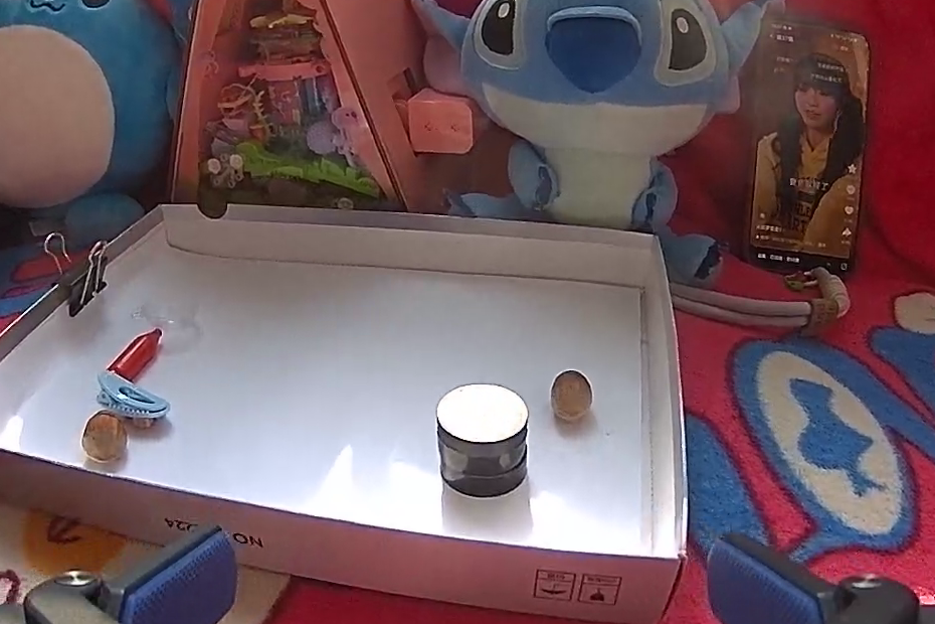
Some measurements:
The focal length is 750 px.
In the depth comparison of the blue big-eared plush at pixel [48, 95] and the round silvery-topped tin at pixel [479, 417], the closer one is the round silvery-topped tin.
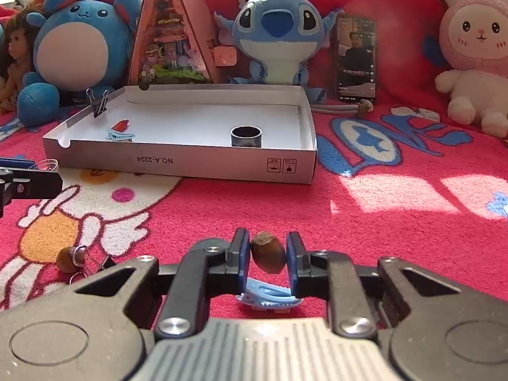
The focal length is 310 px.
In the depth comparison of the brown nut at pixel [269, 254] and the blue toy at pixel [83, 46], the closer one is the brown nut.
